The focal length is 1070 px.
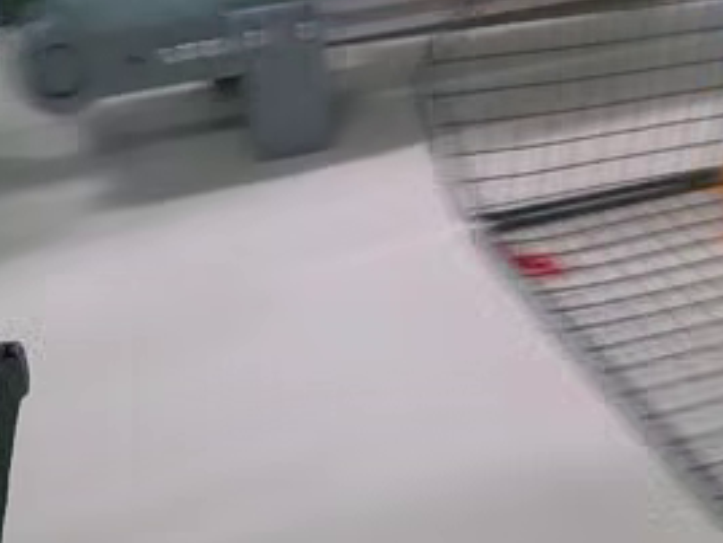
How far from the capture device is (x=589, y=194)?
1.482 feet

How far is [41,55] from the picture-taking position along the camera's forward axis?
1.513 ft

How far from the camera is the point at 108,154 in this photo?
52.9 centimetres

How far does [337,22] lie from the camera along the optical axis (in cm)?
51.8

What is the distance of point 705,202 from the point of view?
17.61 inches

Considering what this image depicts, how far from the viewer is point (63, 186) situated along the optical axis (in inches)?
19.67

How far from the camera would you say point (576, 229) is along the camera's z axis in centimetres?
42.6

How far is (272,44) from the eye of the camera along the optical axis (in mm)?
503

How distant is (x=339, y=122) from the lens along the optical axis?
1.763 feet
